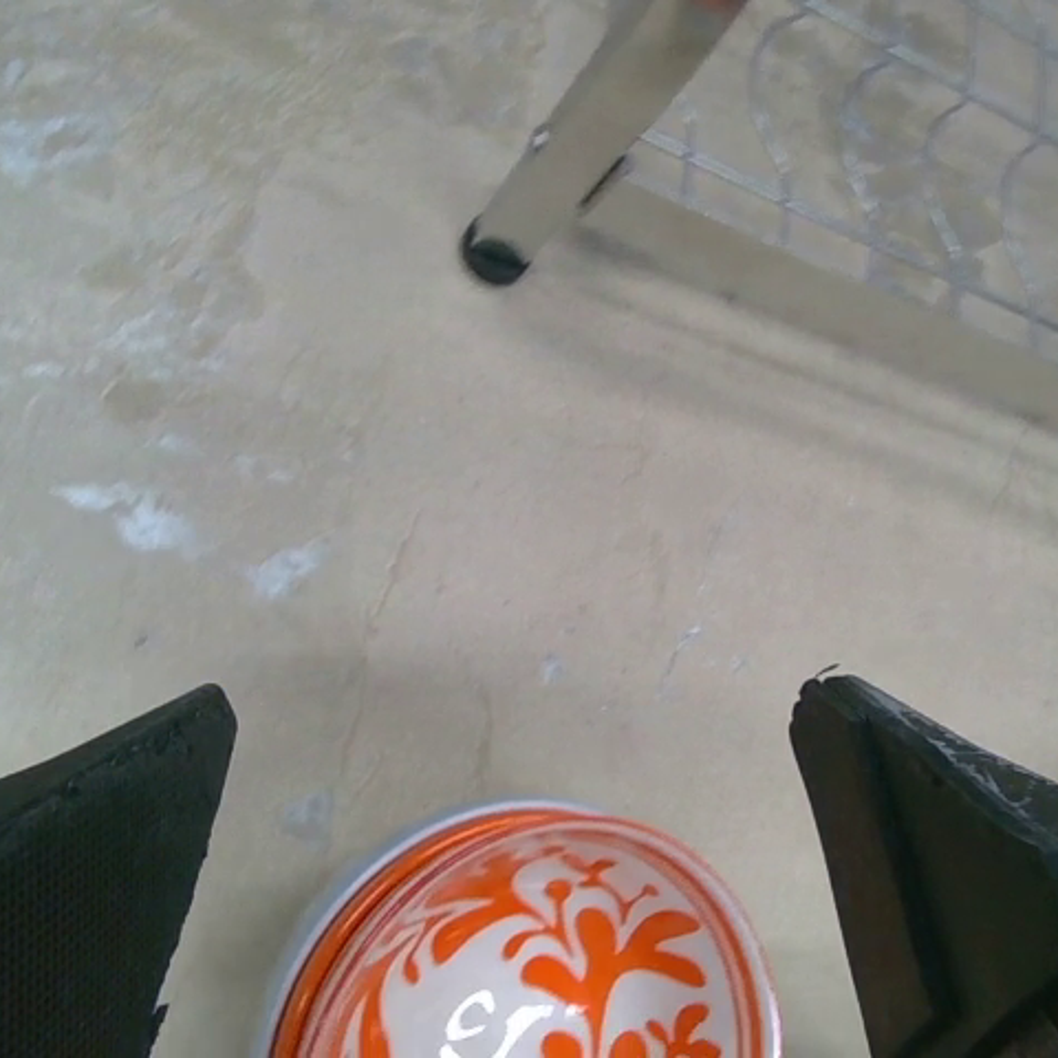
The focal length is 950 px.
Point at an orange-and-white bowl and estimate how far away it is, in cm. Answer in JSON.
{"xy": [536, 935], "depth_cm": 23.7}
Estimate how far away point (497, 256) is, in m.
0.307
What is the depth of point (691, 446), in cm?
33.5
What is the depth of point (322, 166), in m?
0.294
